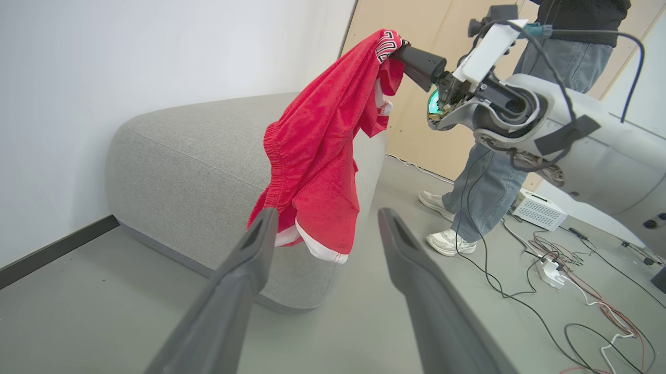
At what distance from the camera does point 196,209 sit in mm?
467

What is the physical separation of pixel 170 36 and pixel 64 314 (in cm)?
60.6

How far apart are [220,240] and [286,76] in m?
0.881

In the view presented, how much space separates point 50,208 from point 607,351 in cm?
165.1

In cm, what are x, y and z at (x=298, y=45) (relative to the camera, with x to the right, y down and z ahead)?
(-15.6, -59.7, 111.5)

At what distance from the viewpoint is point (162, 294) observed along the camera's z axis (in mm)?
549

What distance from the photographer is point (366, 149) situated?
789 millimetres

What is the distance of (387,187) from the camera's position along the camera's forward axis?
1433 mm

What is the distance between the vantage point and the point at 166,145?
0.468 metres

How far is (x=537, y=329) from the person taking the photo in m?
0.827

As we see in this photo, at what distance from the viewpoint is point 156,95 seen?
0.595 meters

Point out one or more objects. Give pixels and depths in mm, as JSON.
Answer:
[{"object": "small white box", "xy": [538, 211], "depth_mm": 1664}, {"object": "seat", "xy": [182, 172], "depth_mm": 460}]

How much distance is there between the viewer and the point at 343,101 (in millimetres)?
238

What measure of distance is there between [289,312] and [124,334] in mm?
317

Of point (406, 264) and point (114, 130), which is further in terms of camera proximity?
point (114, 130)

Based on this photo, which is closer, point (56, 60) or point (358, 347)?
point (56, 60)

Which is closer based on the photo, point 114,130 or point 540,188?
point 114,130

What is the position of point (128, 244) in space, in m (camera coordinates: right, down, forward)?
(-0.516, 0.159, 0.625)
